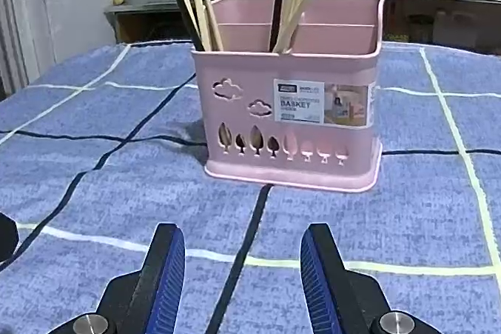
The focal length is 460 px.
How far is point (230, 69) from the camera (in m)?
0.350
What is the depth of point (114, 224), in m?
0.337
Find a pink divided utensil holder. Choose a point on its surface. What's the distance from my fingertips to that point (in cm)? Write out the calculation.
Where the fingertips would meet: pixel (242, 249), depth ≈ 12.9 cm
Pink divided utensil holder: pixel (256, 139), depth ≈ 36.9 cm
Ahead = object depth - fingertip depth = 36.9 - 12.9 = 24.0 cm
Right of the fingertips ≈ 1.3 cm
Down from the fingertips ≈ -2.4 cm
Total distance = sqrt(ahead^2 + right^2 + down^2) = sqrt(24.0^2 + 1.3^2 + (-2.4)^2) = 24.2 cm
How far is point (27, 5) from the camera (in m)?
1.229
